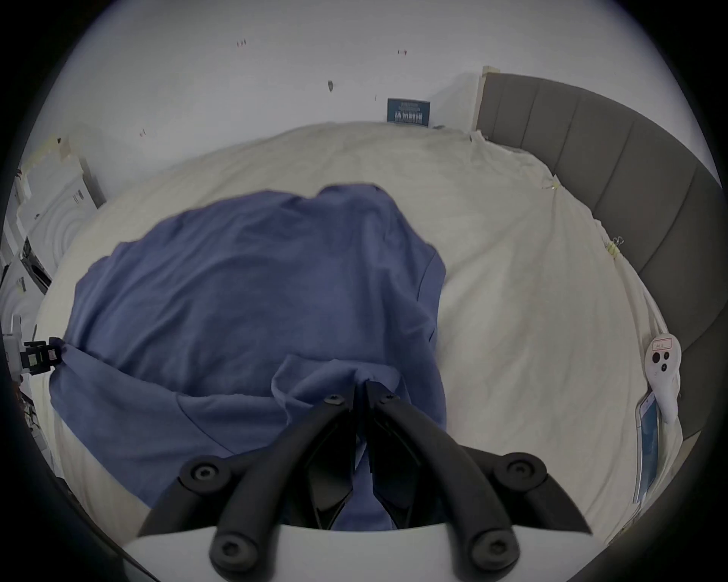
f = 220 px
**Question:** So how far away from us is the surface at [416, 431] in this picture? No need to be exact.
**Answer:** roughly 6 cm

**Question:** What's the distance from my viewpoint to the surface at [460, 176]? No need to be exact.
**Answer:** roughly 31 cm

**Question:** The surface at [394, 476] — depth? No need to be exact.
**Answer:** roughly 7 cm

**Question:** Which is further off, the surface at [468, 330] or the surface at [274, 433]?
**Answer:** the surface at [468, 330]

